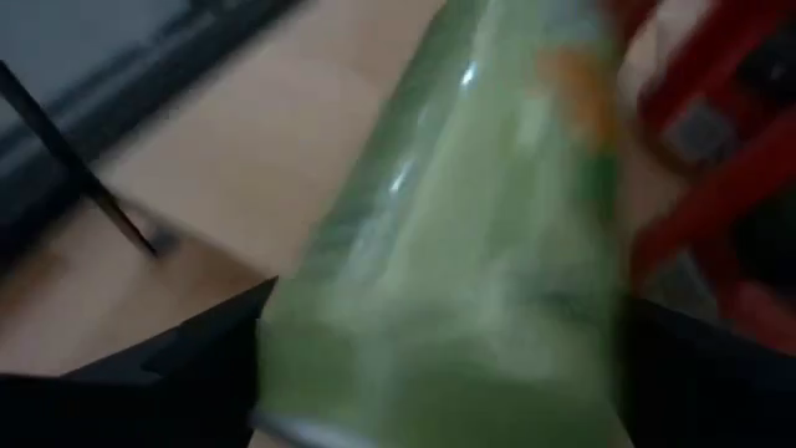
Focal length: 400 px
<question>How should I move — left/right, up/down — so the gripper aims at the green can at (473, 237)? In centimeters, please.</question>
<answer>right by 0.5 cm and up by 2.6 cm</answer>
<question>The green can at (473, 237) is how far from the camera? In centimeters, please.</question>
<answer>8.1 cm</answer>
